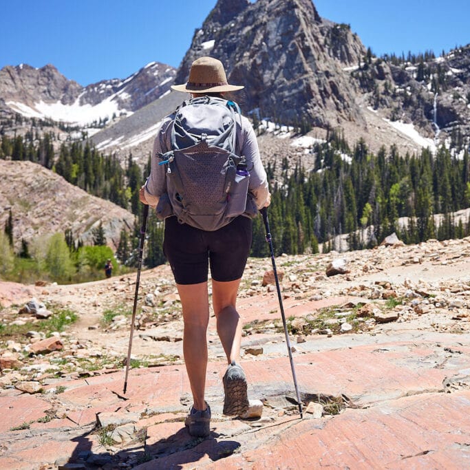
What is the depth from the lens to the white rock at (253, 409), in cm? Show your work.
Edge pixels: (241, 415), (262, 415)
Physical size across the view ≈ 14.9 cm
Size in the image = 262 - 241 = 21 px
Focal length ≈ 510 px
Depth = focal length * physical size / size in the image = 510 * 14.9 / 21 = 361.9 cm
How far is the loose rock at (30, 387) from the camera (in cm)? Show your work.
Edge pixels: (14, 387), (42, 387)
Physical size across the view ≈ 27.4 cm
Size in the image = 42 - 14 = 28 px
Depth = focal length * physical size / size in the image = 510 * 27.4 / 28 = 499.1 cm
